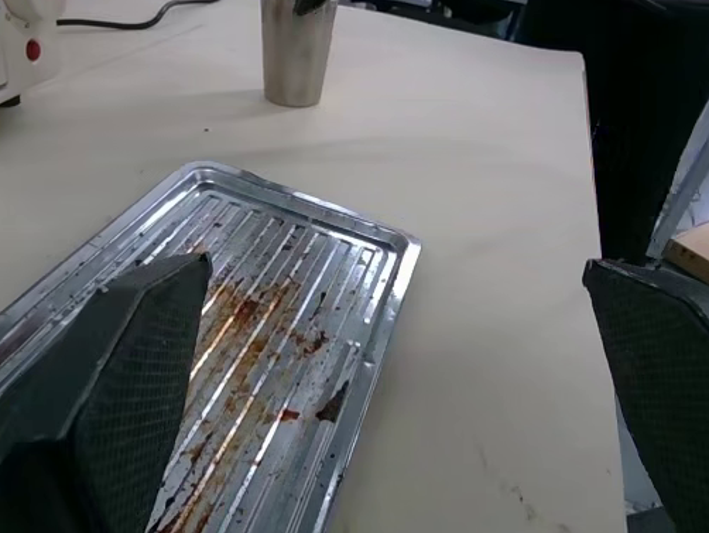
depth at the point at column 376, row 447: 20cm
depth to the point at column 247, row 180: 32cm
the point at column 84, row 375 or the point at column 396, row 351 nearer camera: the point at column 84, row 375
